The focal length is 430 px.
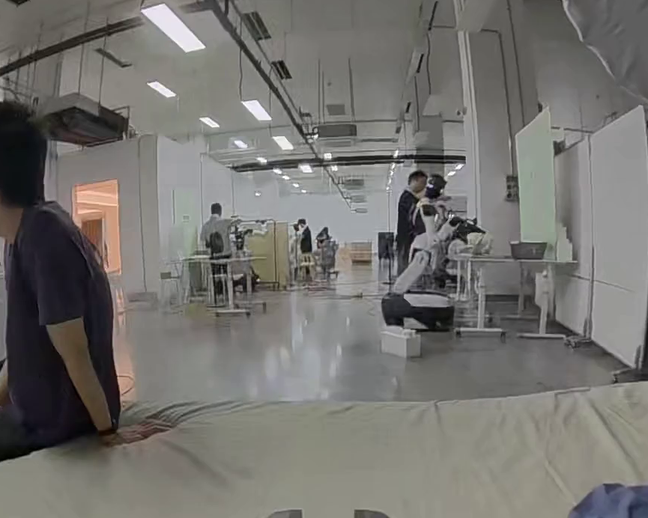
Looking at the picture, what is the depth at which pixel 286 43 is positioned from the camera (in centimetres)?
680.6

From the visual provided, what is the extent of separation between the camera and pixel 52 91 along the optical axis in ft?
19.163

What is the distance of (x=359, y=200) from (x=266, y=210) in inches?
63.61

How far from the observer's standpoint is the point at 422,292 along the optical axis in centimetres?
407.2

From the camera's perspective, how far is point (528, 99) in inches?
215.73

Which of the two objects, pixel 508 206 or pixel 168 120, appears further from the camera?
pixel 168 120

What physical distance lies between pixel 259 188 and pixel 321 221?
1.269 metres

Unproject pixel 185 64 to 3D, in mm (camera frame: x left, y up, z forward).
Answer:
(2301, 3354, 6613)

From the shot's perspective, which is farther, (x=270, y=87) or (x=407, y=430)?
(x=270, y=87)

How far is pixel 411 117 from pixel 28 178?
7147 millimetres

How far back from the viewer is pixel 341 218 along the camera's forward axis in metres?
7.101

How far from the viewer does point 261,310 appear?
5.604 meters

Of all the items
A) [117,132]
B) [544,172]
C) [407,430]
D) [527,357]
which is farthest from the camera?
[117,132]

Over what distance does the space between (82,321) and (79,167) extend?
745.8 cm

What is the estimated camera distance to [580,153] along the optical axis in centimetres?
326.2

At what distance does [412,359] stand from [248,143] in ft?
18.673

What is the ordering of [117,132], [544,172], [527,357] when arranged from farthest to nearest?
[117,132]
[544,172]
[527,357]

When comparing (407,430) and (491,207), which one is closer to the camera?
(407,430)

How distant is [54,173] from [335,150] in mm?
5054

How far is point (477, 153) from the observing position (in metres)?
5.608

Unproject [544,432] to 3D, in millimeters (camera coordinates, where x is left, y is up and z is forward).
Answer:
(-455, -340, 744)

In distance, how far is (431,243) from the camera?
405.4 cm

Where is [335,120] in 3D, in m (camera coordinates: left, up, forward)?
(-0.204, 2.612, 7.790)
